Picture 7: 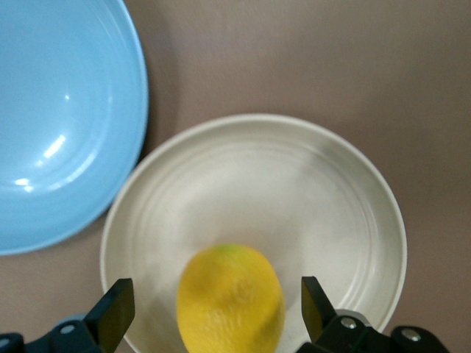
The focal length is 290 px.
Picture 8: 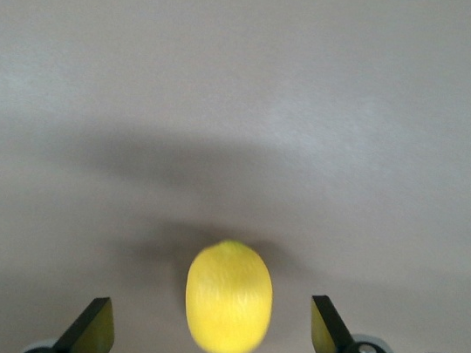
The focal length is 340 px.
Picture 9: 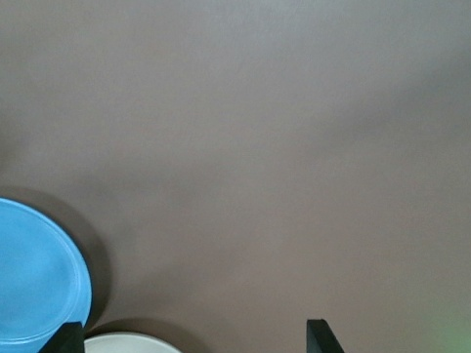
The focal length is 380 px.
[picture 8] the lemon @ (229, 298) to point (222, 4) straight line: 184 mm
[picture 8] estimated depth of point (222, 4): 217 mm
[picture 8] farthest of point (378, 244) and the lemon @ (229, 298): point (378, 244)
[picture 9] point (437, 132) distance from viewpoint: 378 mm
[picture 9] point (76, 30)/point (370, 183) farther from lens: point (370, 183)
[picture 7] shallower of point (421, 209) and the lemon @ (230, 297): the lemon @ (230, 297)
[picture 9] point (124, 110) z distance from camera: 345 mm
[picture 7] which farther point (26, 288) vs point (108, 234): point (26, 288)
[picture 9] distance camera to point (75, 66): 331 mm
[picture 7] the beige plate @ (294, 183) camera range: 174 mm
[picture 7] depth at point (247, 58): 163 mm
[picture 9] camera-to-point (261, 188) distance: 376 mm
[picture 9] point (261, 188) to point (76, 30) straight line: 220 mm
